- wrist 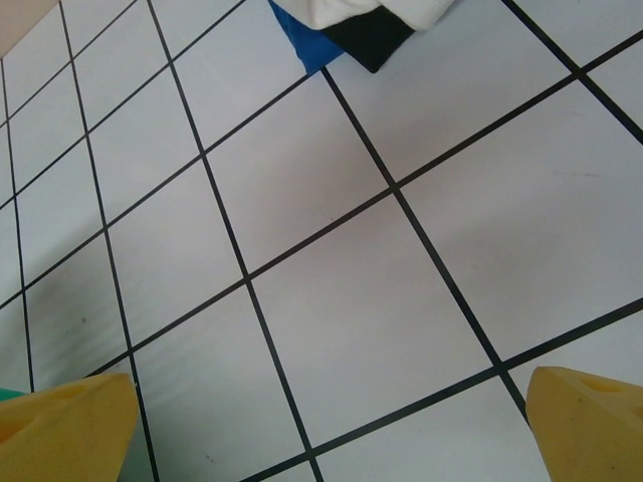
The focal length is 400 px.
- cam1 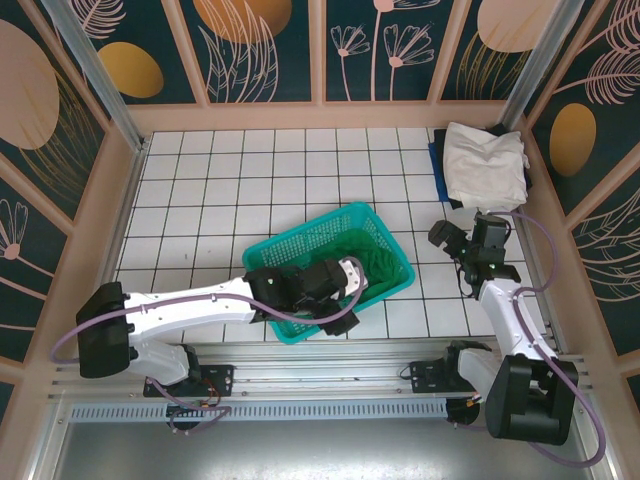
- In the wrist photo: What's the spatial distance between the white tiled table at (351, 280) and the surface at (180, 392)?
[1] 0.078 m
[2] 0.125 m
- [2] 0.125 m
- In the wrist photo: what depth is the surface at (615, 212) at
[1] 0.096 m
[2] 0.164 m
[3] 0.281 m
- [2] 0.164 m
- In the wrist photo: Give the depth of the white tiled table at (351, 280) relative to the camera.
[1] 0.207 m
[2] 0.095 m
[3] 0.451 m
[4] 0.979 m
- [1] 0.207 m
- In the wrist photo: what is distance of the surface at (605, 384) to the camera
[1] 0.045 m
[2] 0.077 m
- [2] 0.077 m
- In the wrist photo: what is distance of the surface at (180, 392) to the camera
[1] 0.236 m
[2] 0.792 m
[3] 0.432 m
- [1] 0.236 m
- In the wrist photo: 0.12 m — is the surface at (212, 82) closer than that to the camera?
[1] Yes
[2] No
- [2] No
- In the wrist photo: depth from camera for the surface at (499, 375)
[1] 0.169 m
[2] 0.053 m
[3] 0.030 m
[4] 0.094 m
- [1] 0.169 m
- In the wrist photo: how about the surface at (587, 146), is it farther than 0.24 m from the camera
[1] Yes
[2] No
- [2] No
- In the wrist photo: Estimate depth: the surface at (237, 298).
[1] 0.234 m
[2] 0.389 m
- [1] 0.234 m
